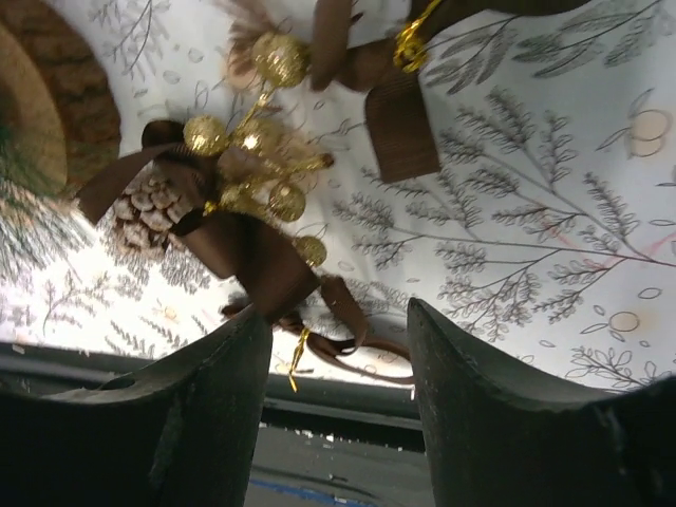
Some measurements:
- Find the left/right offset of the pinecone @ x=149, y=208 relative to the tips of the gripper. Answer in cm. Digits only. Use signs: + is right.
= -7.3
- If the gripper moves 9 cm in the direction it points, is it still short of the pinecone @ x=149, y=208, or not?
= No
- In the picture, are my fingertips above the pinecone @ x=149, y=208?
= No
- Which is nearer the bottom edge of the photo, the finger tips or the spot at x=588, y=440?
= The spot at x=588, y=440
